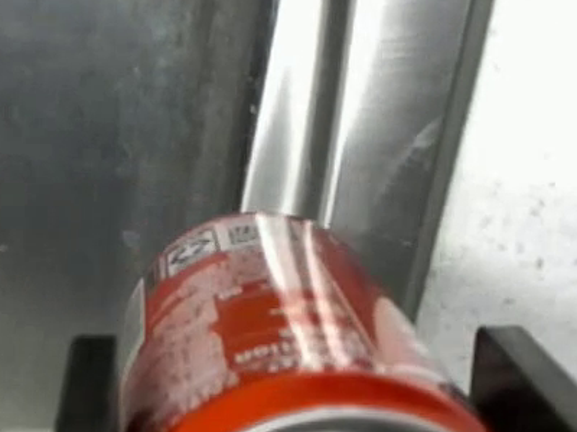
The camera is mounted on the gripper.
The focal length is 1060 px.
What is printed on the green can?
The can is red, not green, and it has pale printed text and symbols on it.
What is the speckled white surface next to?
The shiny metal edge.
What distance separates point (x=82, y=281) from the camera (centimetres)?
41.8 centimeters
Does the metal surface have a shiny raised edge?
Yes, it does.
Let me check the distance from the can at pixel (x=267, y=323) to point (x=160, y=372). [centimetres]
1.8 centimeters
